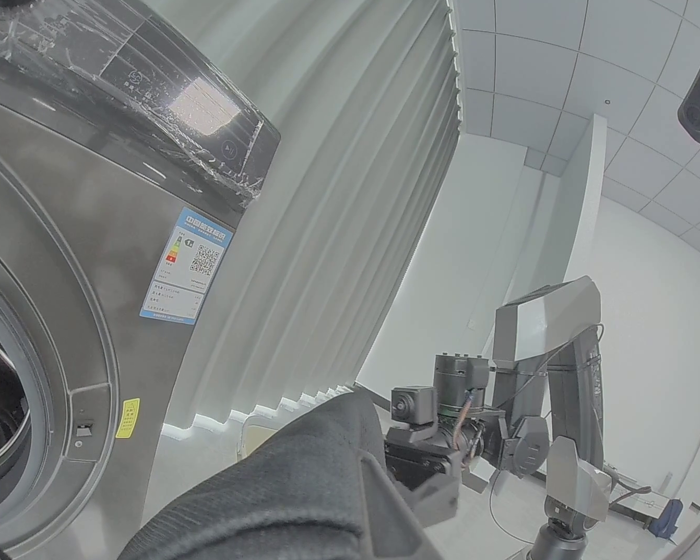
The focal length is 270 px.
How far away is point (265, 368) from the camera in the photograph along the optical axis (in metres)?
1.152

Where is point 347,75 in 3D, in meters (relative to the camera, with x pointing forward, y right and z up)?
(0.919, -0.001, 0.789)

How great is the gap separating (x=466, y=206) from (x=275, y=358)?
2270mm

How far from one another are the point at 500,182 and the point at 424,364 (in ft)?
6.360

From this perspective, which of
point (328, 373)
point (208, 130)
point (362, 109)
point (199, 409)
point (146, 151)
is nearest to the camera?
point (146, 151)

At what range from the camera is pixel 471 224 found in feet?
8.133

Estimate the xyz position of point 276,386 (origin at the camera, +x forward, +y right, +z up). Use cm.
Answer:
(130.4, -37.9, -55.0)

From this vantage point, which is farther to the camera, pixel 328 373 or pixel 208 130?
pixel 328 373

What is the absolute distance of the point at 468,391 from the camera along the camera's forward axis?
9.27 inches

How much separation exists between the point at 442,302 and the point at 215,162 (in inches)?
95.26

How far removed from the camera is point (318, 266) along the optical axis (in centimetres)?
123.1

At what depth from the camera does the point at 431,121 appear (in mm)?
1798

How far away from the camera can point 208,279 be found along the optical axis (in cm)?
26.7

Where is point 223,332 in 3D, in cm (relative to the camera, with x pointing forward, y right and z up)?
(86.1, -43.5, -17.6)

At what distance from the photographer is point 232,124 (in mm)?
229

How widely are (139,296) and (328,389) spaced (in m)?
1.907

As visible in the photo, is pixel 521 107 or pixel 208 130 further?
pixel 521 107

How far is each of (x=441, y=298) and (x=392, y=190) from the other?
1223 millimetres

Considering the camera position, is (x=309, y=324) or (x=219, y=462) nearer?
(x=219, y=462)

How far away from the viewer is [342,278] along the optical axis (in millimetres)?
1484

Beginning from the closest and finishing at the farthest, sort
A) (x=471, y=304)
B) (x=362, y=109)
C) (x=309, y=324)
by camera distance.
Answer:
(x=362, y=109) → (x=309, y=324) → (x=471, y=304)

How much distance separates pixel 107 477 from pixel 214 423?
34.58 inches

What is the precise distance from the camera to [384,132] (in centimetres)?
130.0
